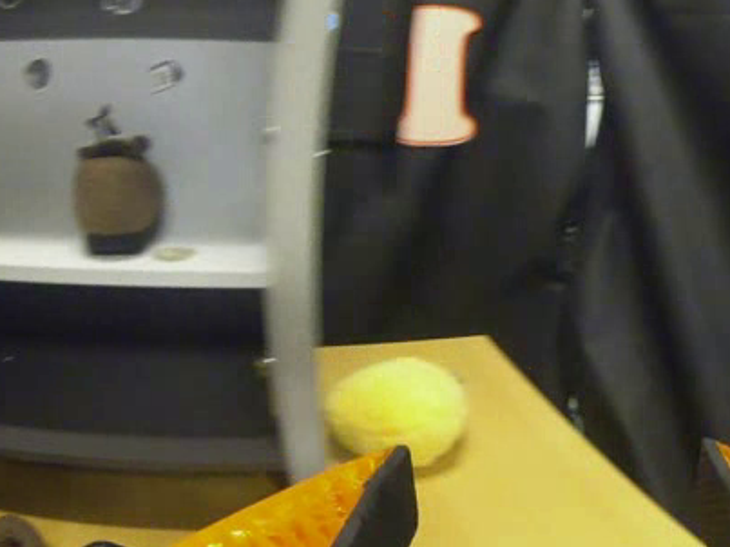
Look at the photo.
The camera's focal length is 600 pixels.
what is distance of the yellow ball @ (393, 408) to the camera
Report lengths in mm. 674mm
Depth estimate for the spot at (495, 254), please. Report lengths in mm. 1199mm
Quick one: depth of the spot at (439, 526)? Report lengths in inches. 23.0in
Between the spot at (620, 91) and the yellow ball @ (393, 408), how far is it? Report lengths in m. 0.779m
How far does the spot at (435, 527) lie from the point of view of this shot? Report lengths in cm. 58.2cm
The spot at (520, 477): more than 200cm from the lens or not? nope
